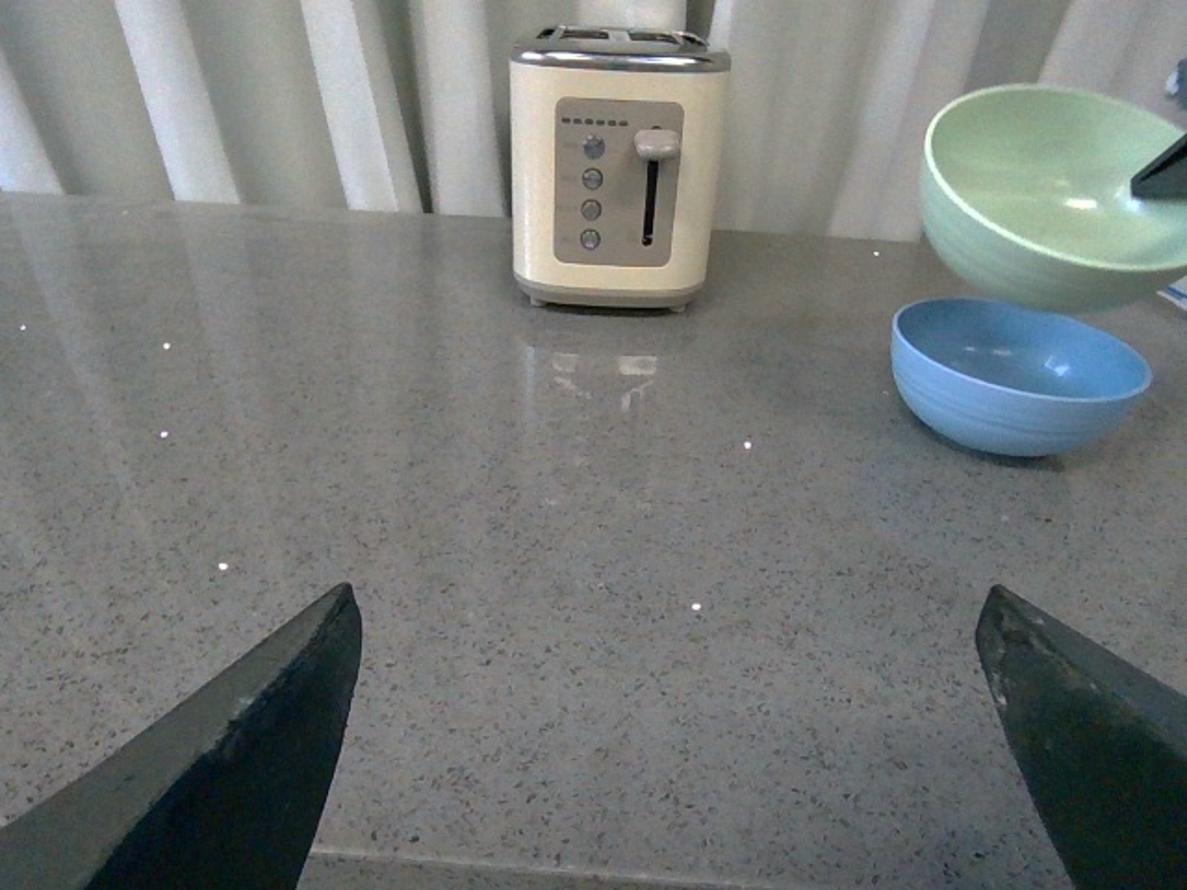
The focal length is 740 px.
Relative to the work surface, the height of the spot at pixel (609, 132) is 13.8 cm.
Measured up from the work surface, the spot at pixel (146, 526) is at 0.0 cm.
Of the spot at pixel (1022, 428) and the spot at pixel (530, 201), the spot at pixel (530, 201) is higher.
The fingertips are 14.6 cm off the work surface.
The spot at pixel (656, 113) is 15.0 cm above the work surface.
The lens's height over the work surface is 21.8 cm.
